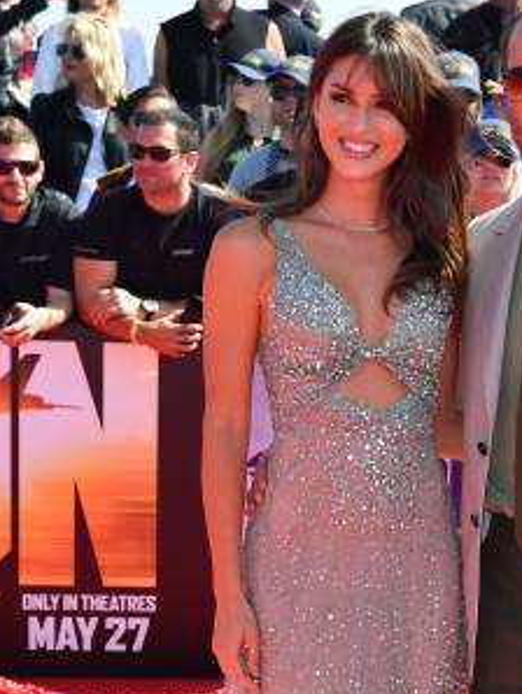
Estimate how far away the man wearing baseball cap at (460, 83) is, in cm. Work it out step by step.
Edges: (450, 51), (474, 122)
Real size ≈ 28.1 cm
Size in the image = √((474 - 450)² + (122 - 51)²) = 75 px
Focal length ≈ 2210 px
Depth = focal length × real size / size in the image = 2210 × 28.1 / 75 = 828.0 cm
